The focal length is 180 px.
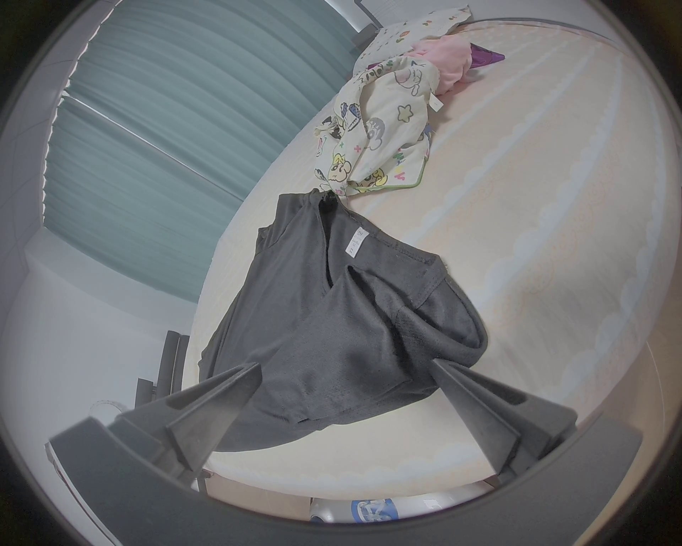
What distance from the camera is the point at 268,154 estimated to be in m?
1.281

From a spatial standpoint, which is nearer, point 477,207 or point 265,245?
point 477,207

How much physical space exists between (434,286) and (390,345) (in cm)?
5.1

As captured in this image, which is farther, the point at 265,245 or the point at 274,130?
the point at 274,130

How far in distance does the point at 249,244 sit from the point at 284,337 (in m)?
0.399

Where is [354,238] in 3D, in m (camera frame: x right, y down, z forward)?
(0.015, -0.039, 0.201)

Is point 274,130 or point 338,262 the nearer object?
point 338,262

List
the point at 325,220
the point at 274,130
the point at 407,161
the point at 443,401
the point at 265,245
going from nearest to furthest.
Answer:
the point at 443,401, the point at 407,161, the point at 325,220, the point at 265,245, the point at 274,130

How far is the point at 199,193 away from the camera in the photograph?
126.6cm

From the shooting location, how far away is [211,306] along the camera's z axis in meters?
0.583

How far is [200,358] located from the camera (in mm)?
488

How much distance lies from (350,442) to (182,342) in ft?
8.221

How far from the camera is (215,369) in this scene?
1.107ft

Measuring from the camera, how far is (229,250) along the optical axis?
0.722 meters

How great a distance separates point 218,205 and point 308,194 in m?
1.573

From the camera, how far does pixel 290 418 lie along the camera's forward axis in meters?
0.154

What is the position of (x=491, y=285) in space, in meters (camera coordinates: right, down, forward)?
(0.101, 0.008, 0.103)

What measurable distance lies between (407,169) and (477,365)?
0.192 metres

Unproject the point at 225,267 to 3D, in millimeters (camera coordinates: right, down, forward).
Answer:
(-441, -22, 635)

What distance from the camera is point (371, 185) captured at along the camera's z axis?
0.672 feet

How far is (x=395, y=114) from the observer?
0.154 m

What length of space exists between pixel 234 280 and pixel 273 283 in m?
0.270

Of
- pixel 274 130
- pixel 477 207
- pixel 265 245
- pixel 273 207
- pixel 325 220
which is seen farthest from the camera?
pixel 274 130
